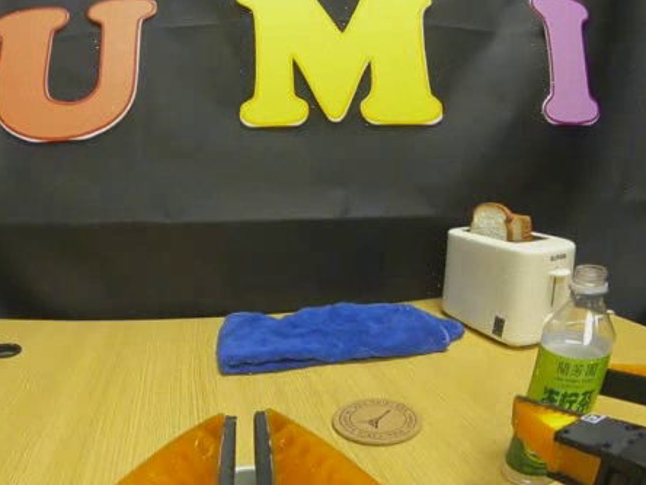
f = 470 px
Prompt: what is distance of the surface at (x=34, y=34) to the camera
Report lengths in cm. Roughly is fine. Digits only.
Response: 63

Prompt: Give me the direct distance from the surface at (x=483, y=63) to the surface at (x=70, y=310). Report lengths in cm. Roughly is fine. Digits only.
Response: 87

Prompt: I want to know how far the surface at (x=237, y=312) is from the surface at (x=34, y=34). Report lengths in cm. Roughly is fine. Digits only.
Response: 67

Prompt: Quick one: depth of the surface at (x=285, y=242)? Report lengths in cm. Roughly is fine. Digits only.
Response: 73

Prompt: Tell me if the surface at (x=172, y=3) is nearer to the camera than 30 centimetres. Write 1 for yes and 0 for no.
Response: 0

